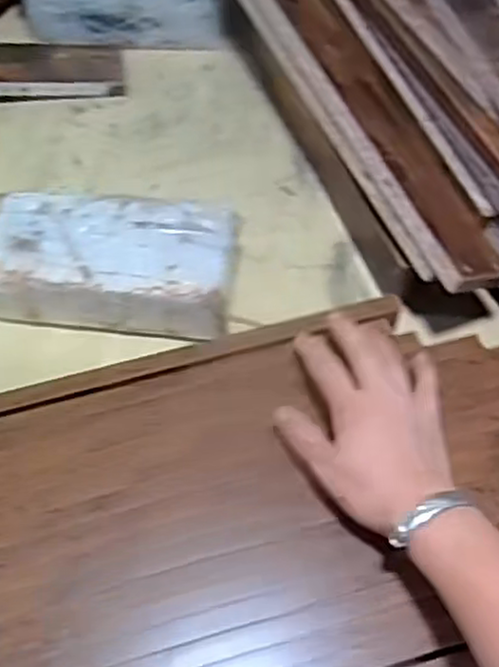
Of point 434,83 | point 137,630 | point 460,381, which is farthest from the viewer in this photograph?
point 434,83

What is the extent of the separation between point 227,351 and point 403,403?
0.140 metres

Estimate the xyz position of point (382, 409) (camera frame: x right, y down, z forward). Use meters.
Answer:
(0.086, 0.049, 0.470)

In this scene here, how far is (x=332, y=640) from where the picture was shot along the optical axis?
431mm

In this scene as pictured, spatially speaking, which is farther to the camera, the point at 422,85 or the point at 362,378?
the point at 422,85

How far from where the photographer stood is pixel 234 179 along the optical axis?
0.734 meters

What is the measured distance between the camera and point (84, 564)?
1.454ft

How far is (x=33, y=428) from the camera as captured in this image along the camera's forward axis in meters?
0.496

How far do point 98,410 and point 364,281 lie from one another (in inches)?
11.14

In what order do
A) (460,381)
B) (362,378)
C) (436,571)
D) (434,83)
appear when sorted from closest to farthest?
(436,571) < (362,378) < (460,381) < (434,83)

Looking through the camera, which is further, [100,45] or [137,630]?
[100,45]

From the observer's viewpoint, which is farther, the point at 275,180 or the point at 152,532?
the point at 275,180

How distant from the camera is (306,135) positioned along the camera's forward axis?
0.754m

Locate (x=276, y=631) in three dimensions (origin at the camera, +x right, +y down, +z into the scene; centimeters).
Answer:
(1.7, 18.4, 43.5)

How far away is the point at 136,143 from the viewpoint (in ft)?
2.473

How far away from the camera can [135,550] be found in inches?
17.80

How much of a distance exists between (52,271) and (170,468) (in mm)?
199

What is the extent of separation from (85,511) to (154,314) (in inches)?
7.34

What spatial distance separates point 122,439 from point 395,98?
387mm

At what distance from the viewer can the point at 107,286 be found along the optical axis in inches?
22.71

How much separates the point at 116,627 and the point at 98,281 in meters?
0.270

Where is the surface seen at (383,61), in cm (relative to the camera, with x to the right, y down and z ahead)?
(11.8, -23.8, 67.4)

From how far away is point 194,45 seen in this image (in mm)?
837
